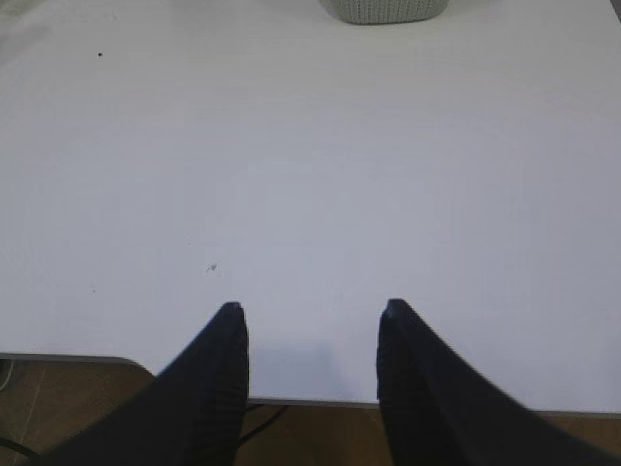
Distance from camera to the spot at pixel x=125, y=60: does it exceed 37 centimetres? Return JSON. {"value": true}
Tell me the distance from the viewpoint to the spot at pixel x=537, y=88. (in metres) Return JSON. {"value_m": 0.464}
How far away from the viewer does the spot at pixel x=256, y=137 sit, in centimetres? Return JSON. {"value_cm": 46.1}
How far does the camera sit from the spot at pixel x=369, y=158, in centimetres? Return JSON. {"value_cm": 43.8}
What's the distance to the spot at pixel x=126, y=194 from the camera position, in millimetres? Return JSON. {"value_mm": 439}
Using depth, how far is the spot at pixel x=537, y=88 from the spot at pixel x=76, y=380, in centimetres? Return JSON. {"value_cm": 48.6}
